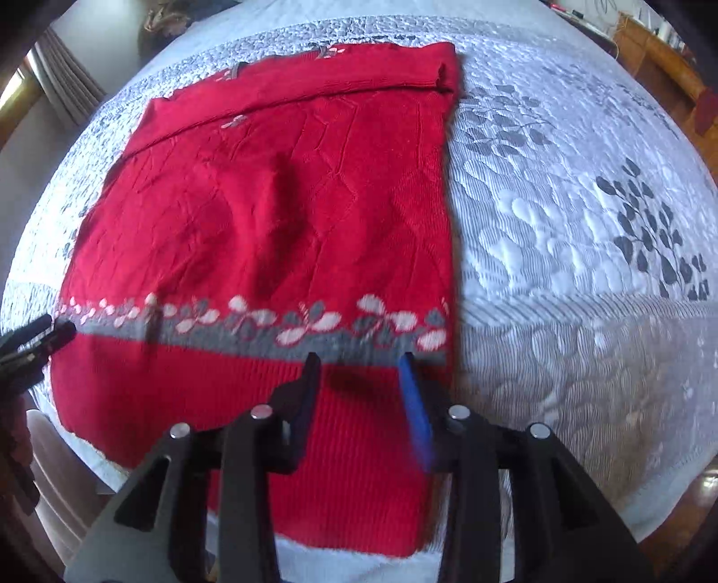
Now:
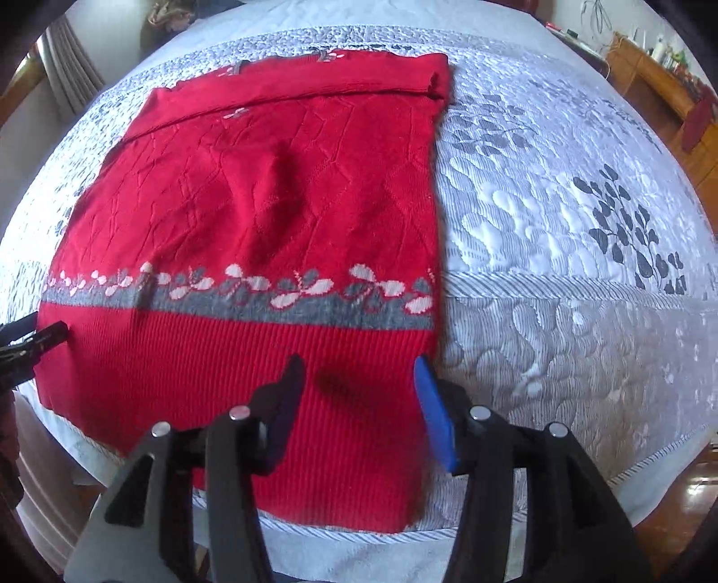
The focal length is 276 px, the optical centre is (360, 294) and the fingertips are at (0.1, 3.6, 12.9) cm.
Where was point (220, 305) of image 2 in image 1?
[226, 340]
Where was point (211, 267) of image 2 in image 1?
[215, 299]
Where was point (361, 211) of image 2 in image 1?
[368, 231]
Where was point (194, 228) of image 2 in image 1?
[195, 254]
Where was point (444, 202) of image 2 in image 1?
[459, 215]
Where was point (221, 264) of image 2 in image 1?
[224, 295]
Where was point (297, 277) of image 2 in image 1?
[303, 310]
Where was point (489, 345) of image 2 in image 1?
[506, 377]
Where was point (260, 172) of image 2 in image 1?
[260, 190]
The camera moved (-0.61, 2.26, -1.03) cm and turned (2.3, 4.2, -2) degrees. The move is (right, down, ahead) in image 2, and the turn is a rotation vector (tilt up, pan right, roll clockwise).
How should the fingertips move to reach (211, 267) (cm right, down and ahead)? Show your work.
Same point in image 1: (215, 299)
Lens distortion: large, but it mostly cancels out here
With the camera's turn undone = (215, 299) rotated by (-2.3, -4.2, 2) degrees = (188, 305)
Disparity in y = 305 - 267 = 38 px
Pixels from centre = 305 - 294 = 11 px
Depth = (focal length · move down - pixels from centre · move ahead) / disparity = (276 · 2.26 - 11 · (-1.03)) / 38 = (623.76 - (-11.33)) / 38 = 635.09 / 38 = 16.7 cm
Right of the camera ≈ -10.1 cm
Down from the camera ≈ -1.8 cm
Offset = (right, down, depth) - fingertips = (-10.1, -1.8, 16.7) - (0.1, 3.6, 12.9) = (-10.2, -5.4, 3.8) cm
Between the fingers? no
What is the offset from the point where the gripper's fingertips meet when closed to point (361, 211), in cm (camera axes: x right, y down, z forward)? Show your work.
Same point in image 1: (368, 231)
Lens distortion: small
With the camera's turn undone = (368, 231) rotated by (-2.3, -4.2, 2) degrees = (350, 243)
Disparity in y = 243 - 211 = 32 px
Pixels from centre = 243 - 294 = -51 px
Depth = (focal length · move down - pixels from centre · move ahead) / disparity = (276 · 2.26 - (-51) · (-1.03)) / 32 = (623.76 - 52.53) / 32 = 571.23 / 32 = 17.9 cm
Right of the camera ≈ 0.0 cm
Down from the camera ≈ -5.6 cm
Offset = (right, down, depth) - fingertips = (0.0, -5.6, 17.9) - (0.1, 3.6, 12.9) = (-0.1, -9.2, 5.0) cm
Between the fingers? no
